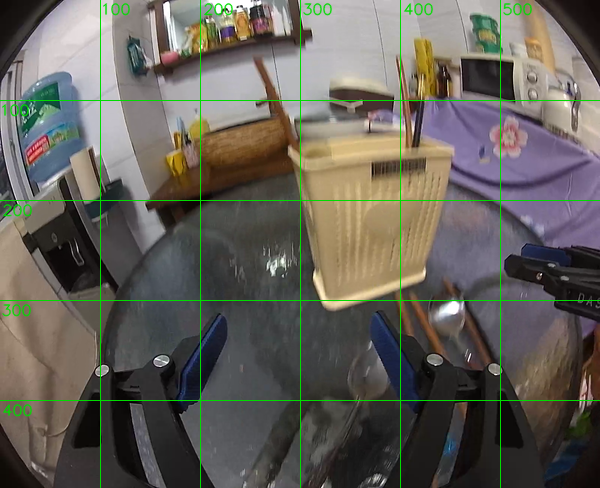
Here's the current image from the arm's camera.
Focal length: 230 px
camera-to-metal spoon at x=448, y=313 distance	18 cm.
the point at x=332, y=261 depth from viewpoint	20 cm.
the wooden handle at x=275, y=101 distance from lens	16 cm.
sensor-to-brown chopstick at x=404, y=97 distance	19 cm.
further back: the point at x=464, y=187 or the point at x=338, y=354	The point at x=464, y=187.
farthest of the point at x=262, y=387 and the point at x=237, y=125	The point at x=237, y=125.
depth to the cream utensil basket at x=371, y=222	18 cm.
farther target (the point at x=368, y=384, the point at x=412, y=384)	The point at x=368, y=384.
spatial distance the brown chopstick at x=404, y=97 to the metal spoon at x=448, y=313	23 cm.
